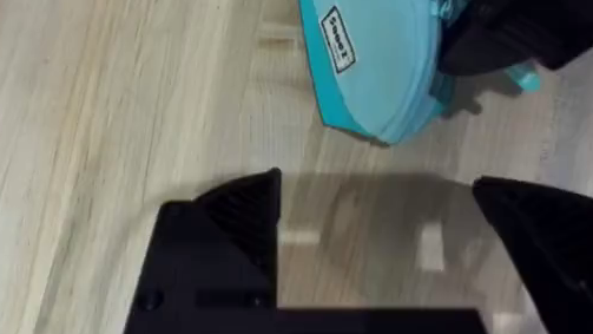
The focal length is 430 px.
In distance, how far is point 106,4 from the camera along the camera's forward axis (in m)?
0.277

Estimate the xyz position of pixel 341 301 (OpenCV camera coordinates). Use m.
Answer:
(0.026, 0.080, 0.257)

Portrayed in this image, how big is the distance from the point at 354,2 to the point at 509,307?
0.193 meters

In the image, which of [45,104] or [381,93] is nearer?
[381,93]

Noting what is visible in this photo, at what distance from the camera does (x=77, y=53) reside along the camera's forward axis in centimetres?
27.5

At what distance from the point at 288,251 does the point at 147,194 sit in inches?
3.71

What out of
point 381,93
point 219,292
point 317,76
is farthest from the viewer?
point 317,76

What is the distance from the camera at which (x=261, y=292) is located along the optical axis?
0.127 meters

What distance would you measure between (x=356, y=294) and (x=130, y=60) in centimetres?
20.4

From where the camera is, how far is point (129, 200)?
26.6cm

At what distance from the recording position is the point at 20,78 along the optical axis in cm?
27.4

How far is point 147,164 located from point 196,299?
16.2cm

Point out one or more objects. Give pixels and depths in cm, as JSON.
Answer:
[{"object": "small white label", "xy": [337, 39], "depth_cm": 23.0}]

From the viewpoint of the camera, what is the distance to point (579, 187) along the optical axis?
259 mm

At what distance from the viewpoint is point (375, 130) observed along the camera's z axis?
0.224m

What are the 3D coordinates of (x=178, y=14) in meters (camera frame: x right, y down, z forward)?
(-0.077, -0.099, 0.275)

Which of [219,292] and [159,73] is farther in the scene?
[159,73]

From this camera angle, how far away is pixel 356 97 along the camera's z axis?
228mm
